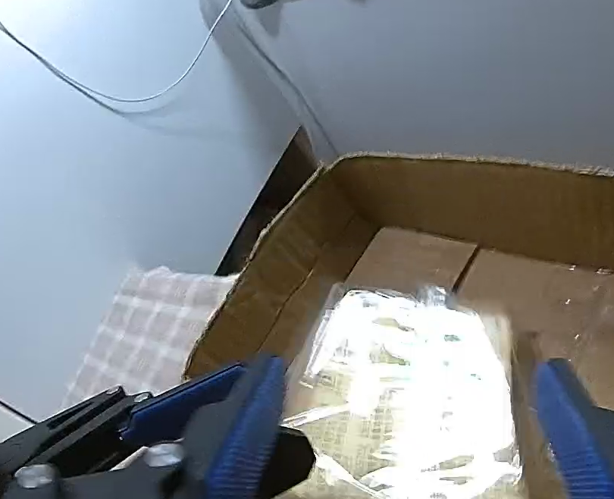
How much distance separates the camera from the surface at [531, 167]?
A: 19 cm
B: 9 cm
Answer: A: 19 cm
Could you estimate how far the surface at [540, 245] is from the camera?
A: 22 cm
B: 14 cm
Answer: A: 22 cm
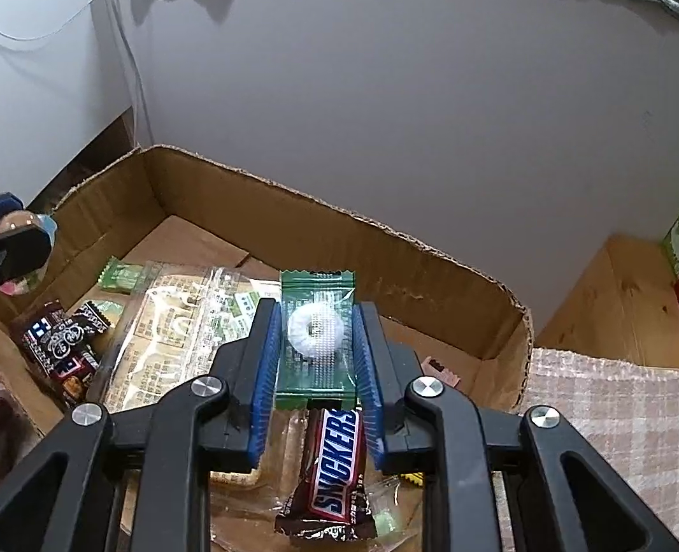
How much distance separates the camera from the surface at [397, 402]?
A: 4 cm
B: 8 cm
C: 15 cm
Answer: B: 8 cm
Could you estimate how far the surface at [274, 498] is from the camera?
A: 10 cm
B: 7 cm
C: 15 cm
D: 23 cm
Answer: C: 15 cm
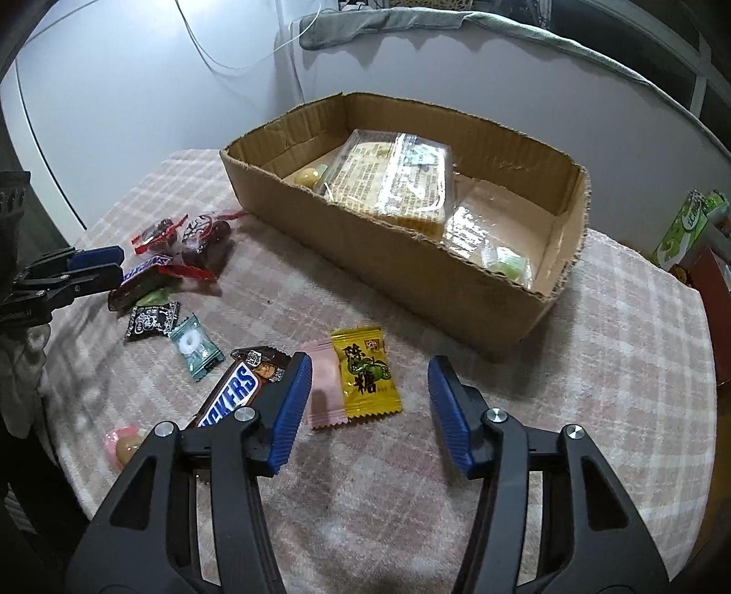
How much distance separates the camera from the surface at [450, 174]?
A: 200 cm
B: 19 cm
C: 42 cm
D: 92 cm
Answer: B: 19 cm
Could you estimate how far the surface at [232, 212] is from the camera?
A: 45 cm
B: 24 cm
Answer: B: 24 cm
